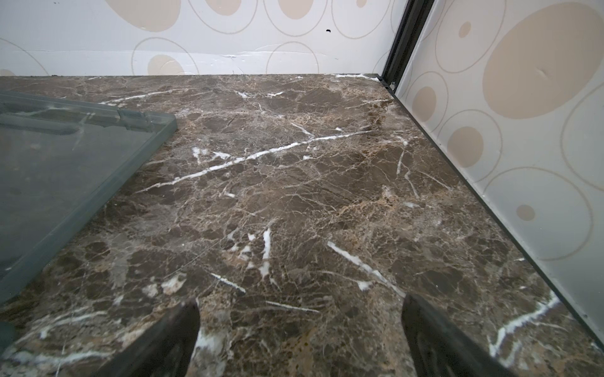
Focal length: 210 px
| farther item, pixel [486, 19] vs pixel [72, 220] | pixel [486, 19] |
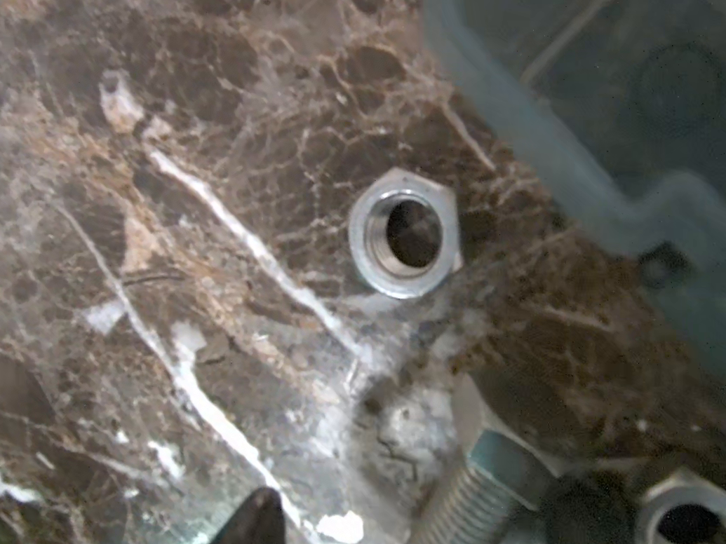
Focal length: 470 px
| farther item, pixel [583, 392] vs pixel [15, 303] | pixel [15, 303] |
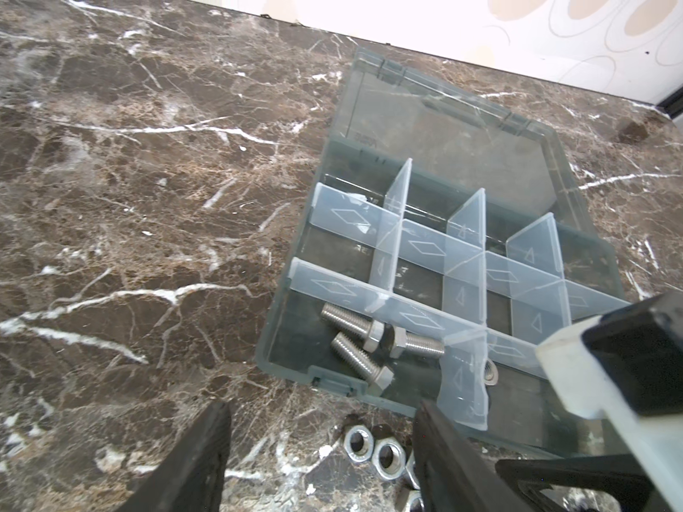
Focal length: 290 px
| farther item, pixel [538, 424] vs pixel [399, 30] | pixel [399, 30] |
